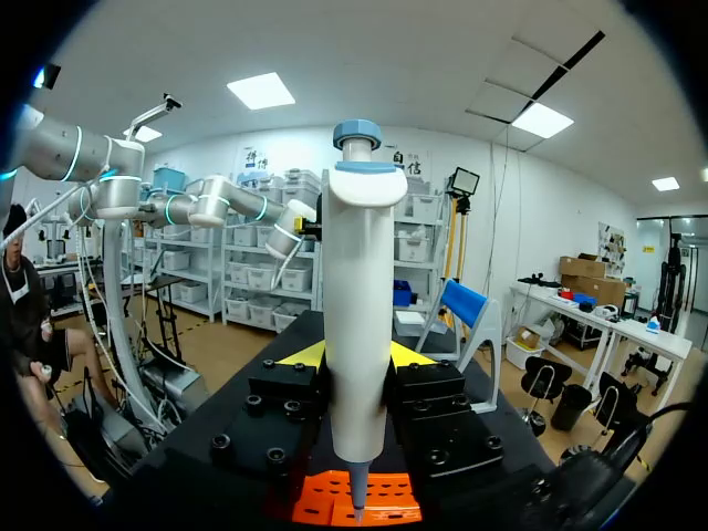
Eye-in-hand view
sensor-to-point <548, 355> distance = 1.86 m
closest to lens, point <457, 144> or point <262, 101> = Point <262, 101>
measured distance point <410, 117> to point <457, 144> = 0.71 m
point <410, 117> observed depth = 2.36 m
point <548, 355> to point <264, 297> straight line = 3.46 m
